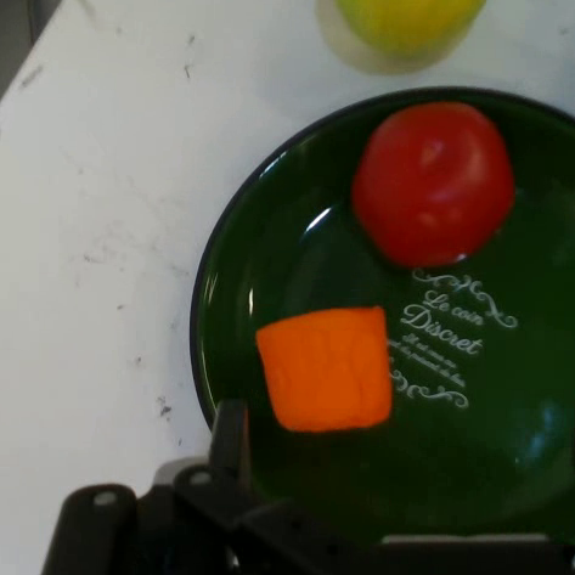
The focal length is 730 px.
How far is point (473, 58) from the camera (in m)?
0.385
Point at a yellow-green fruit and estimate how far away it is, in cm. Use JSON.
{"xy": [400, 27], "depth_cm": 34.6}
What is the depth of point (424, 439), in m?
0.342
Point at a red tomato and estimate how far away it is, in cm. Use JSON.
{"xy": [433, 182], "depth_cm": 31.0}
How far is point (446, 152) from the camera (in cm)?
31.2
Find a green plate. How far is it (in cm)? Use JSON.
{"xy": [554, 304], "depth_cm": 34.2}
